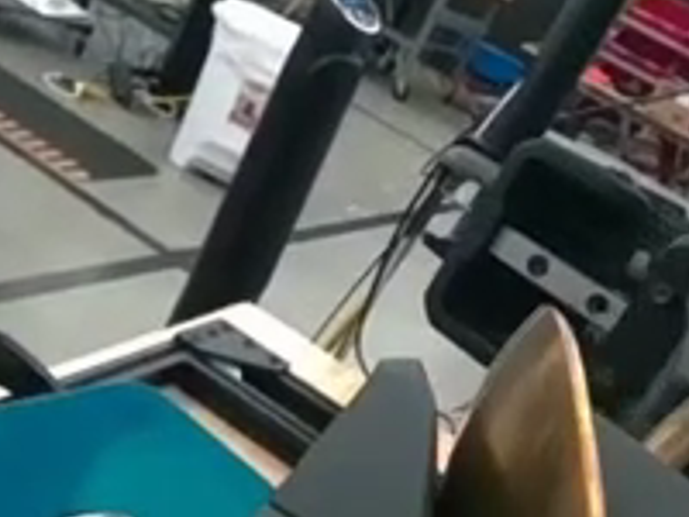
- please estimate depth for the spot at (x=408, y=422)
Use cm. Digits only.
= 9.0
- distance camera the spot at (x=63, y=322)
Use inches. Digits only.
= 103.5
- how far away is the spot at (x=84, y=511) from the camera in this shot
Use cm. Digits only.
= 52.8
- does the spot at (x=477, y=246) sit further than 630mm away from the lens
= no
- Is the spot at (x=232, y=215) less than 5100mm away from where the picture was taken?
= yes
